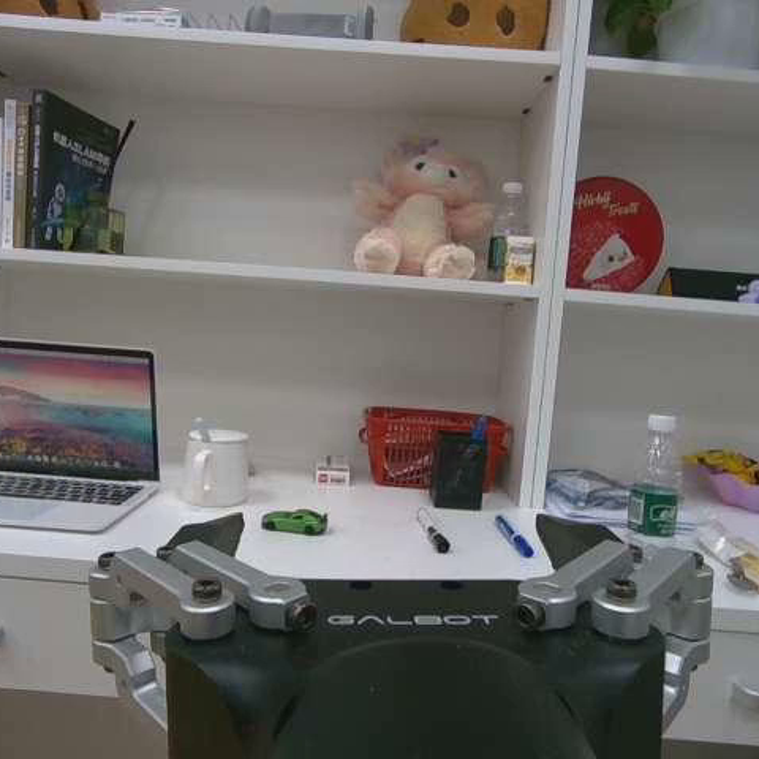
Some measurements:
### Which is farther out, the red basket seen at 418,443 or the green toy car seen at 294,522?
The red basket lies farther out.

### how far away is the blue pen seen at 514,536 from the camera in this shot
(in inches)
Approximately 31.0 in.

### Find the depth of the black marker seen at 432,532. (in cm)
Looks like 77.4 cm.

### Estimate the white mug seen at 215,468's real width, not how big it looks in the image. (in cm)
My estimate is 8.8 cm.

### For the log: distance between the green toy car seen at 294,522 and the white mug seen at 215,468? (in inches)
About 5.9 in apart.

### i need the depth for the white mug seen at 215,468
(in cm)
Estimated at 84.2 cm.

